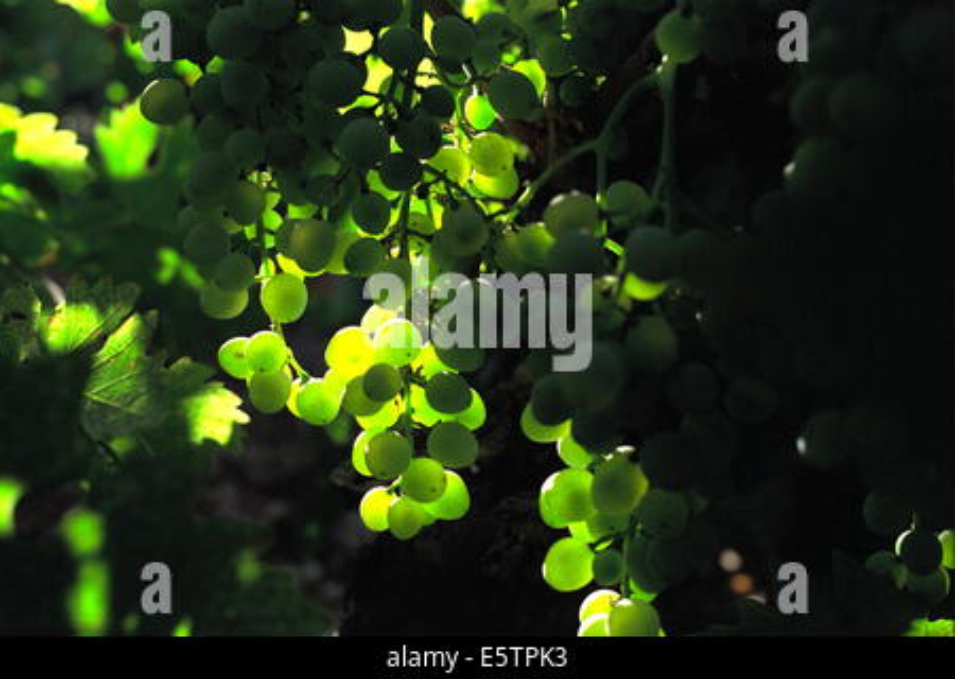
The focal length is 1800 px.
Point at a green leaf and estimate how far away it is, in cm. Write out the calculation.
Location: (124, 382)
Opposite edges: (109, 438), (139, 315)
Size in the image = √((139 - 109)² + (438 - 315)²) = 127 px
True size ≈ 4.5 cm
Distance from the camera = focal length · true size / size in the image = 1800 · 4.5 / 127 = 63.8 cm
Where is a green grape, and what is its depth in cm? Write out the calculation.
Location: (618, 486)
Opposite edges: (603, 512), (631, 463)
Size in the image = √((631 - 603)² + (512 - 463)²) = 56 px
True size ≈ 1.5 cm
Distance from the camera = focal length · true size / size in the image = 1800 · 1.5 / 56 = 48.2 cm
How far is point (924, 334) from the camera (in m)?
0.449
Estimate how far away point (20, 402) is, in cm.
61.0
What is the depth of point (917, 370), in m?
0.450
